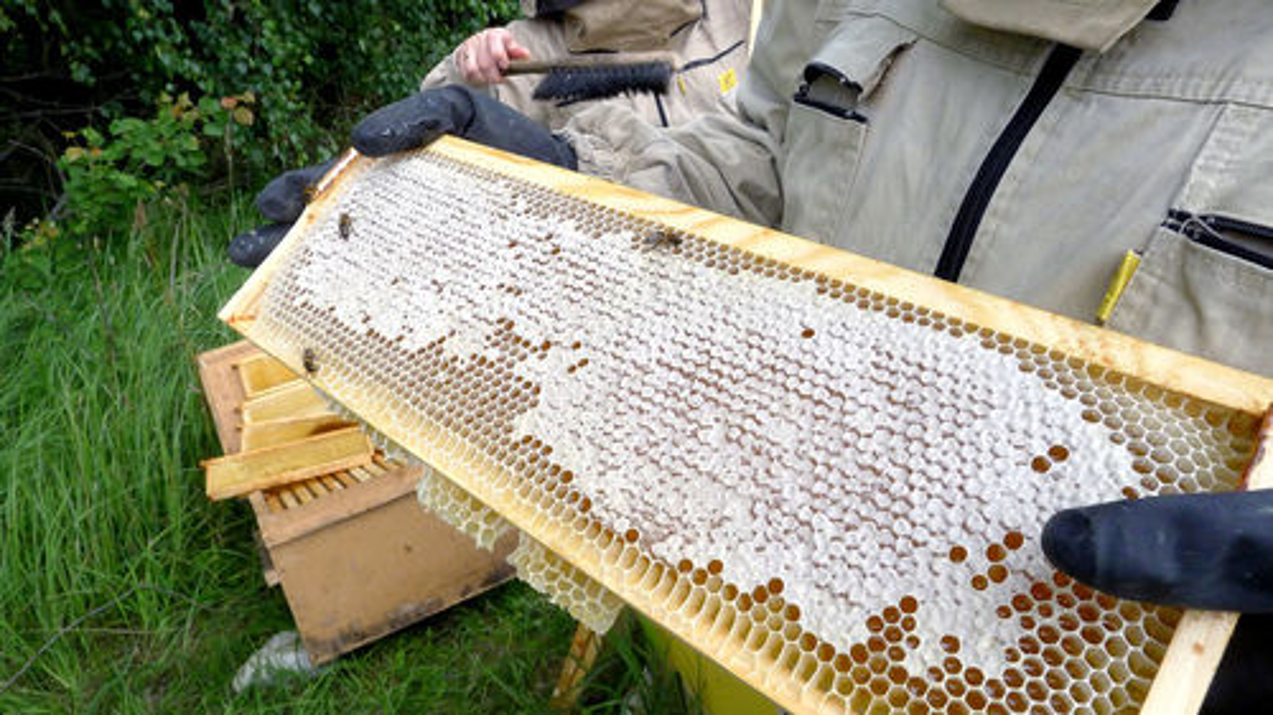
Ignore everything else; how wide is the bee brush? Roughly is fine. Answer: The bee brush: about 6 cm.
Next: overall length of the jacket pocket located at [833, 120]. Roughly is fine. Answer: My estimate is 15 cm.
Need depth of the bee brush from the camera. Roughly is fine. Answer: About 131 cm from the camera.
